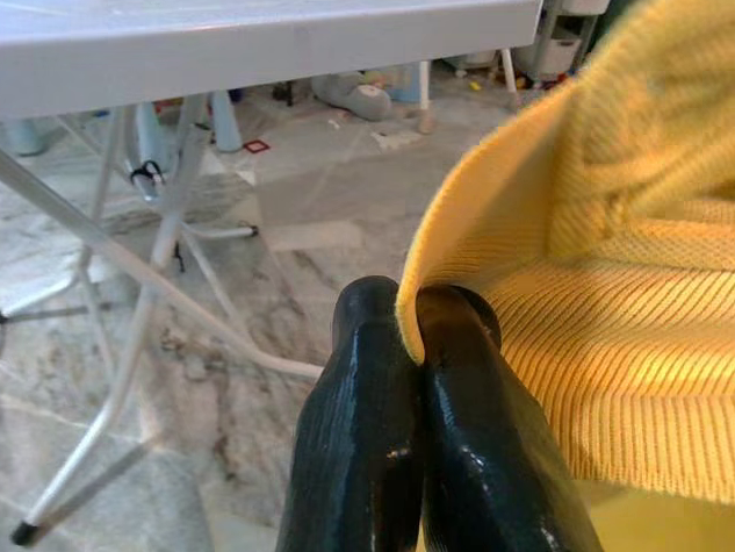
Query: The point at x=96, y=306 — depth?
A. 0.98 meters B. 0.33 meters C. 1.70 meters D. 0.57 meters
Result: A.
Query: what is distance of the point at x=438, y=385 to the camera
A. 0.04 meters B. 0.06 meters
Result: B.
Query: Let me know the depth of the yellow hem at x=410, y=316.
A. 0.11 meters B. 0.07 meters
Result: B.
